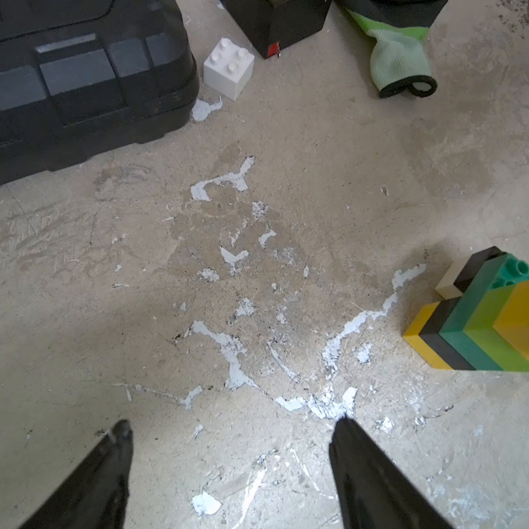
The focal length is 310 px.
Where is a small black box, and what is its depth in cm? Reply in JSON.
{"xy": [277, 21], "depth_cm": 25.2}
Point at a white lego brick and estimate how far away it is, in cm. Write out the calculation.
Location: (229, 63)
Endpoints: (208, 56), (247, 80)
Size in the image = √((247 - 208)² + (80 - 56)²) = 46 px
Physical size ≈ 3.5 cm
Depth = focal length × physical size / size in the image = 310 × 3.5 / 46 = 23.6 cm
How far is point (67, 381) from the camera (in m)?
0.198
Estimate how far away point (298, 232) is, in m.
0.242
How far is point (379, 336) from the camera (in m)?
0.229
